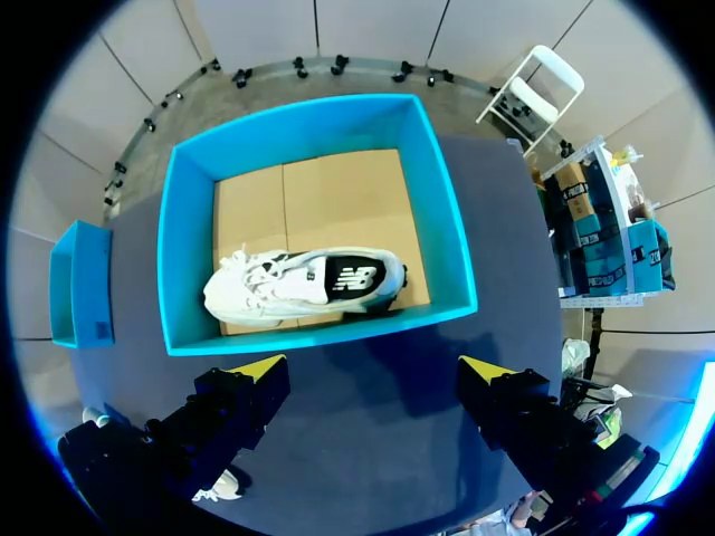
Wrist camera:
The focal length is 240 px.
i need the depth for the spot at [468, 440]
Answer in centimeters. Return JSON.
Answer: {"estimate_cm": 35.0}
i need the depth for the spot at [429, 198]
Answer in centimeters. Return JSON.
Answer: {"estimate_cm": 30.0}
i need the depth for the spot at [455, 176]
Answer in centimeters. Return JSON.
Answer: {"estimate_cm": 40.3}
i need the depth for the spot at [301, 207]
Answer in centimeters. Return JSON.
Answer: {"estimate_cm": 36.5}
